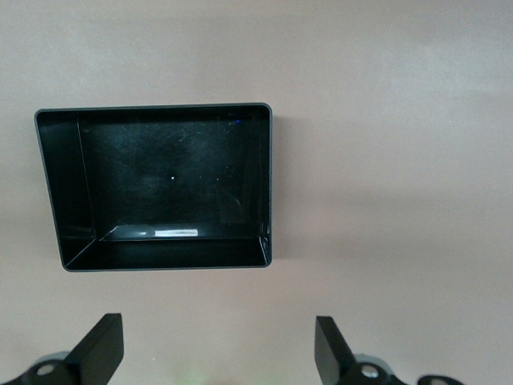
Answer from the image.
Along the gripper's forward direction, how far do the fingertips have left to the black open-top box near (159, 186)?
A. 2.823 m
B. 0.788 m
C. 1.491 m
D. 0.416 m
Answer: D
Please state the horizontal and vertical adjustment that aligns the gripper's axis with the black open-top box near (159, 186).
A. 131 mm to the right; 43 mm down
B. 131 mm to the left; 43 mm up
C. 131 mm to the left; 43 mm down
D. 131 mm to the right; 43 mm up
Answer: B
